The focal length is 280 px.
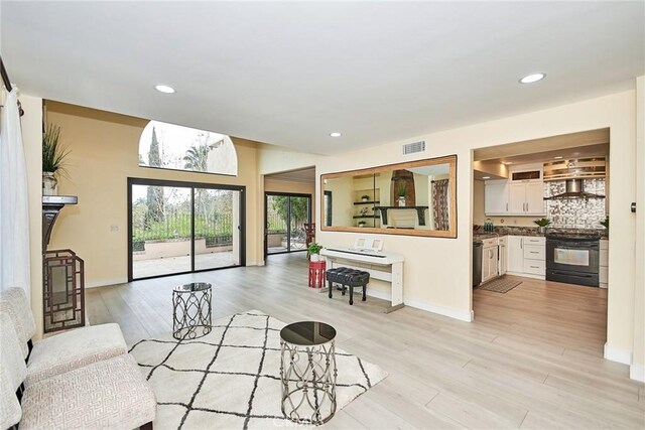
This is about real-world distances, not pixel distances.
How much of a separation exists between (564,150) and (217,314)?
6.31 m

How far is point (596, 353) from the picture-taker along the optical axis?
280 centimetres

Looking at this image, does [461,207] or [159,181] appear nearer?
[461,207]

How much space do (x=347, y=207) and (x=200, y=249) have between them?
12.1ft

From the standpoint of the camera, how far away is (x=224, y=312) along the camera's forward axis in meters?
4.00

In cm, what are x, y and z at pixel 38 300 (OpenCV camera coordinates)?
(-280, 84, 279)

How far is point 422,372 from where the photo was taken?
251 cm

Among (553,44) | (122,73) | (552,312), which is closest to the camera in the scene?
(553,44)

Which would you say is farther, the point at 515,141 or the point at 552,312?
the point at 552,312

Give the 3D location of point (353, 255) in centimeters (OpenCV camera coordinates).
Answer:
(50, 66, 464)

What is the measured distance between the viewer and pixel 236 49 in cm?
192

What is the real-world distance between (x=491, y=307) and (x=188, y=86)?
189 inches

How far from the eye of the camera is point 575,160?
584cm

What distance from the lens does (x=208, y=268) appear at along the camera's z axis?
6.77 meters

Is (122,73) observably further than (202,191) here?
No

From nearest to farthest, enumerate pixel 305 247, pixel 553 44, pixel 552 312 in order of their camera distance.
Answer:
1. pixel 553 44
2. pixel 552 312
3. pixel 305 247

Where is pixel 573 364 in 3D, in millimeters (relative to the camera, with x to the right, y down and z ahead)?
(2336, 1386, 2633)

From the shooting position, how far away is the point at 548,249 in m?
5.78

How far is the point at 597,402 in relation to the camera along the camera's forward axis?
2107mm

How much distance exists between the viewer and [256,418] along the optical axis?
6.28ft

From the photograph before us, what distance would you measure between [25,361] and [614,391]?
420 centimetres

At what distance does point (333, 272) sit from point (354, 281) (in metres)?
0.49

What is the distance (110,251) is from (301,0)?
585 centimetres
